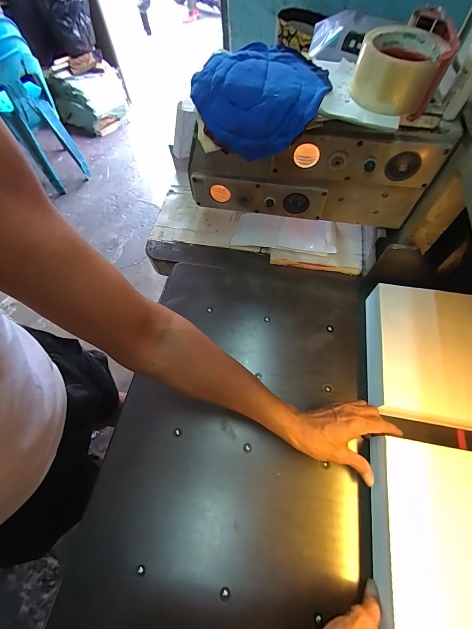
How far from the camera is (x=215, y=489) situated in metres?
0.42

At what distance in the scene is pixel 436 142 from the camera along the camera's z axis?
1.221 feet

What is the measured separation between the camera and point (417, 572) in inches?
13.80

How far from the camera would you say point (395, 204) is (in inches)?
18.20

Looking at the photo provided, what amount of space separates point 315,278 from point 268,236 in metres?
0.15

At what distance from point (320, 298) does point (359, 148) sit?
262 mm

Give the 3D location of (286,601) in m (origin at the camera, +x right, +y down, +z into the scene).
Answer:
(0.065, 0.367, 0.358)

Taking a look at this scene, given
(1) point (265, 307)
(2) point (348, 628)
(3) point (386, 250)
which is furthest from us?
(1) point (265, 307)

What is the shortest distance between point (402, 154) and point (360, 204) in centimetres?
10.2

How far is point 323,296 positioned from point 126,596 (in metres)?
0.55

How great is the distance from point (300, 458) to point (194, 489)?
167 millimetres

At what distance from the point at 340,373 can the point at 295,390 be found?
88 mm

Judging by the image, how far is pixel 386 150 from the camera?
14.94 inches

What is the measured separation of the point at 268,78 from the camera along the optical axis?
13.84 inches

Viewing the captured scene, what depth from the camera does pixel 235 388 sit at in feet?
1.18

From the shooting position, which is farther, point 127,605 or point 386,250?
point 386,250

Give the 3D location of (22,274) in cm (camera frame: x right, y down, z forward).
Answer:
(-15.2, -2.8, 19.9)

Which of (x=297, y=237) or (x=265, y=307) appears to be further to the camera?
(x=297, y=237)

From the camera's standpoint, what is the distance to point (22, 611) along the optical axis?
1033mm

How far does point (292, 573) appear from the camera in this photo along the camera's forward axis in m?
0.37

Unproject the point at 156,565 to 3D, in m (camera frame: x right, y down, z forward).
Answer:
(-0.108, 0.340, 0.379)

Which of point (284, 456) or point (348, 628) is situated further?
point (284, 456)

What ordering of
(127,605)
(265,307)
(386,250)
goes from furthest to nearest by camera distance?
(265,307) > (386,250) > (127,605)
